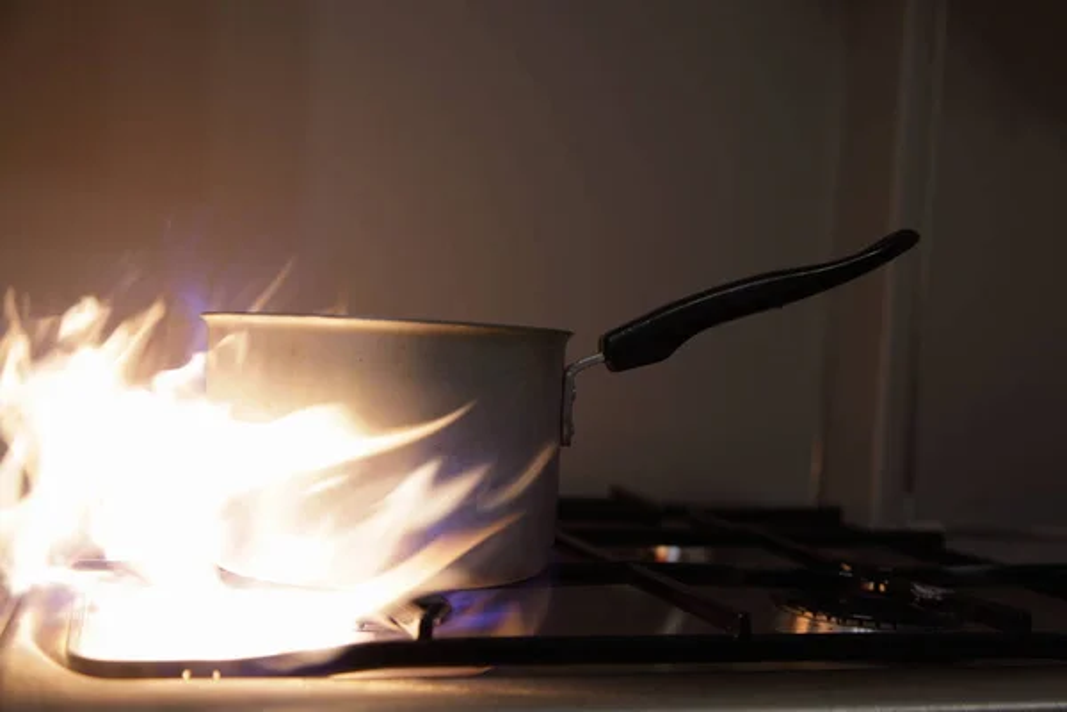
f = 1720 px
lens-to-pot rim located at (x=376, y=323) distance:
780 millimetres
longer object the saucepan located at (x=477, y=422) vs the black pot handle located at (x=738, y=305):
the saucepan
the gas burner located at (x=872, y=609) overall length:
87 millimetres
